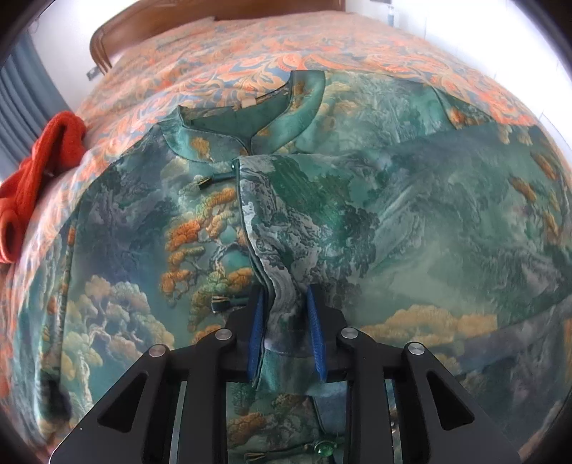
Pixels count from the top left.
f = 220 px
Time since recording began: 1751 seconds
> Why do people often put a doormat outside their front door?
To wipe dirt off shoes
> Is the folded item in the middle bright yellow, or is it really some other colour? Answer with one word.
Green
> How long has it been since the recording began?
It has been 1751 seconds since the recording began.
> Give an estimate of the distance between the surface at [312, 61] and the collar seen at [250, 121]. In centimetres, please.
Roughly 15.7 centimeters
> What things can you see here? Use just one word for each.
Garment, bedspread, cloth, gripper
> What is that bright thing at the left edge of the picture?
It looks like a bunched-up piece of orange-red fabric.
